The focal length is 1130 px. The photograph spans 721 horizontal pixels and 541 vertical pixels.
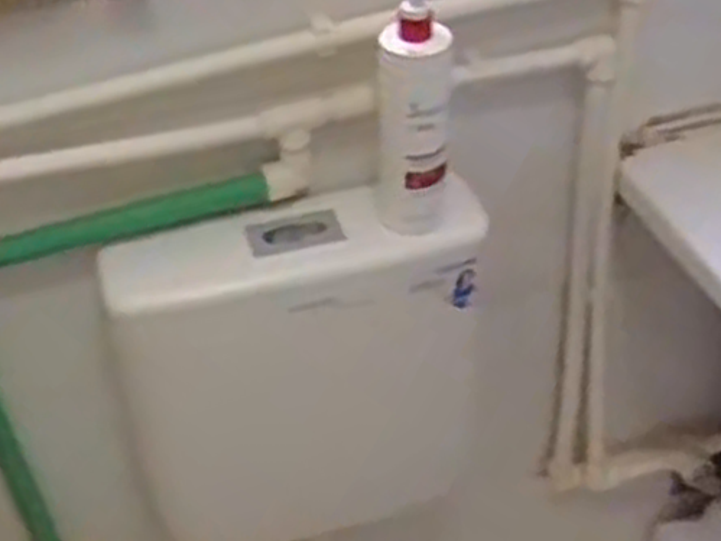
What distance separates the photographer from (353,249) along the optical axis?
99.7 cm

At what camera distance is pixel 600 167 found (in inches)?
45.60

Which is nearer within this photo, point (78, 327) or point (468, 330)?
point (78, 327)

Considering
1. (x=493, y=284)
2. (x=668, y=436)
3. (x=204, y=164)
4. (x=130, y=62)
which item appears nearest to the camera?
(x=130, y=62)

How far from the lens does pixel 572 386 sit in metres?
1.349

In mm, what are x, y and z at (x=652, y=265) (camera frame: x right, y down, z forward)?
(329, -6, 1289)

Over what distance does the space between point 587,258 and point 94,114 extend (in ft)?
1.885

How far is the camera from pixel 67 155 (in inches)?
36.69

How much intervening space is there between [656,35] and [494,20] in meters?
0.225

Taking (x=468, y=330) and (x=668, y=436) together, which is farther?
(x=668, y=436)

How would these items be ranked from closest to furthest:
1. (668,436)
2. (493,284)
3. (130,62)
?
(130,62) → (493,284) → (668,436)

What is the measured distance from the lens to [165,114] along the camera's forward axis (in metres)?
0.936

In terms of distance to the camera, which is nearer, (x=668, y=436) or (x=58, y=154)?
(x=58, y=154)

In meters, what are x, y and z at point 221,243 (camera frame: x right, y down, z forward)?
(-0.122, -0.024, 0.988)

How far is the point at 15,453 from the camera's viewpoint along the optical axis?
111.8cm

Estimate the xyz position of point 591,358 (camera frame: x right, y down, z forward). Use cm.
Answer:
(26.8, 10.2, 132.5)

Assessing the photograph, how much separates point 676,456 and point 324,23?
792 millimetres

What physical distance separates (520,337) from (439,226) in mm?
363

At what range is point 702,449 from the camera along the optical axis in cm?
143.0

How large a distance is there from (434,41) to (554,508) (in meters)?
0.859

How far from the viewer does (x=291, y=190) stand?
1012 millimetres

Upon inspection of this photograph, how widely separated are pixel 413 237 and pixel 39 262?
329 millimetres

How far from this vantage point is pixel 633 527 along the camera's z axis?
1.563m
